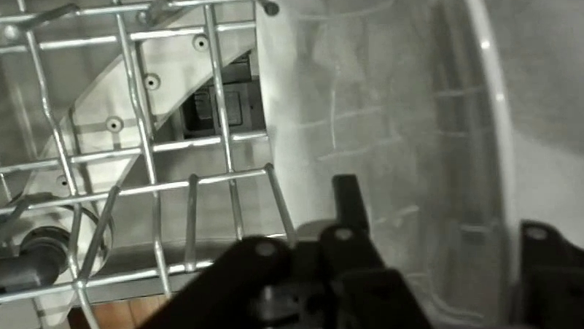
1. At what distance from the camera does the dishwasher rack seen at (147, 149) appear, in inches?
11.0
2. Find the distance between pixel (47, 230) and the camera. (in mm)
301
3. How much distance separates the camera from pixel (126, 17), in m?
0.267
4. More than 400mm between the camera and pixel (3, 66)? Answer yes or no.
Yes
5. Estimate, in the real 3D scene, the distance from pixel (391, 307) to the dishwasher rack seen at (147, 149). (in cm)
21.0
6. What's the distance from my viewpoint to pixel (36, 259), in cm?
28.7
